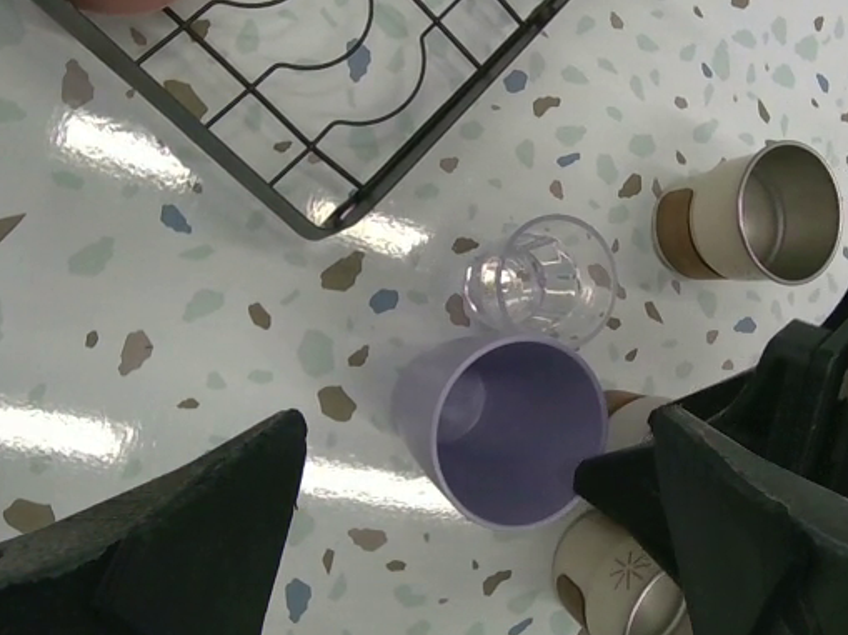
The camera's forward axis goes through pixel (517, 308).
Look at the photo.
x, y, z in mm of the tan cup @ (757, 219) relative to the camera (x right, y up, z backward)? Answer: (151, 56, -408)
